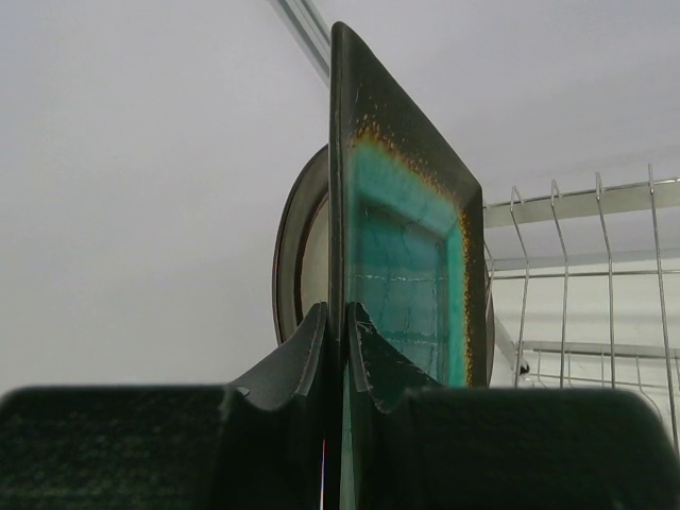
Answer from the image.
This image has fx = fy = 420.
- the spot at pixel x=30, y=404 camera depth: 33 mm
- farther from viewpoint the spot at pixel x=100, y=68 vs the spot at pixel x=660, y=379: the spot at pixel x=660, y=379
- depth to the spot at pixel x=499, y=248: 720 mm
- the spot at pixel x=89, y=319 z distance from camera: 306 mm
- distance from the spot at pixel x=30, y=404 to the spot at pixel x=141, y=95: 377 mm
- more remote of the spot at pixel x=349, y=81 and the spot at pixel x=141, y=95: the spot at pixel x=141, y=95
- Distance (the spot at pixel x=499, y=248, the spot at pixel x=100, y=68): 622 mm
